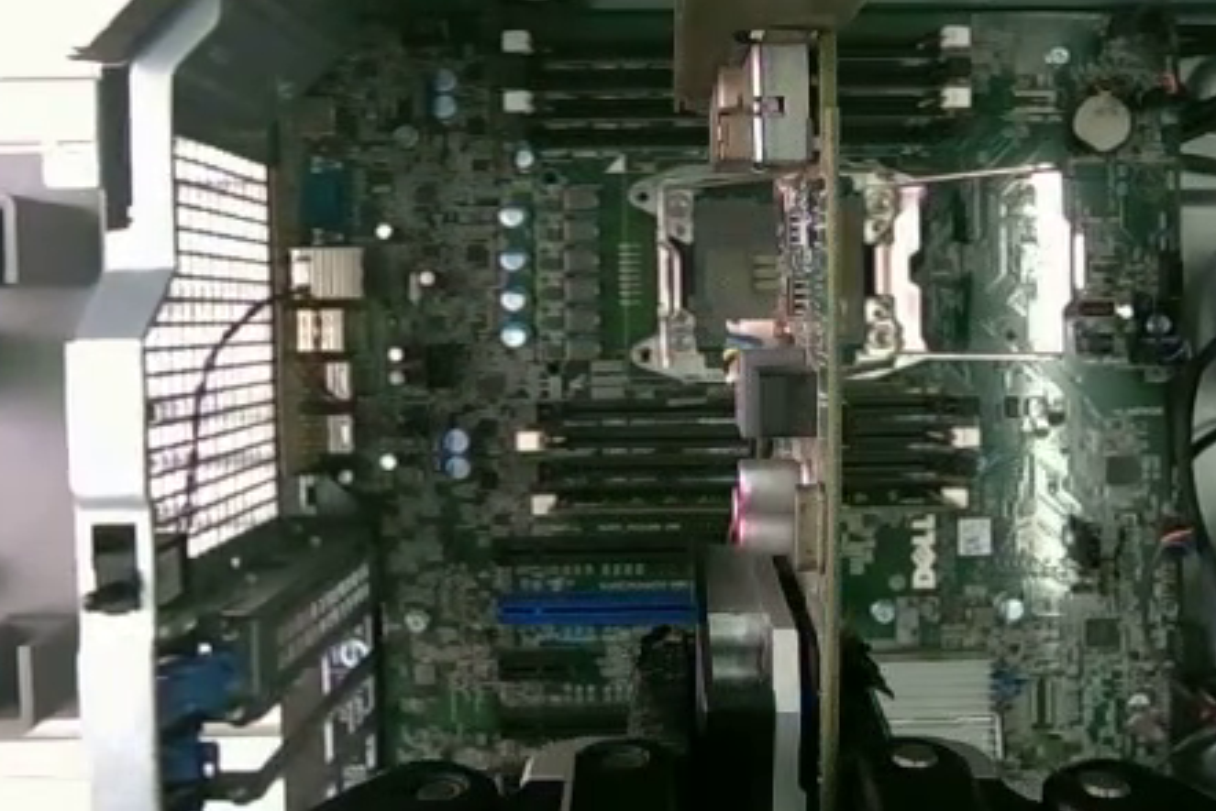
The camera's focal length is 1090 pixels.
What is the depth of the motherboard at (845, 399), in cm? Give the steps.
True size ≈ 30.0 cm
Endpoints: (292, 386), (1161, 407)
Size in the image = √((1161 - 292)² + (407 - 386)²) = 869 px
Depth = focal length × true size / size in the image = 1090 × 30.0 / 869 = 37.6 cm
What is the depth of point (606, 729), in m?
0.383
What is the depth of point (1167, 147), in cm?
37.9
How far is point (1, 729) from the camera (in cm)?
35.8
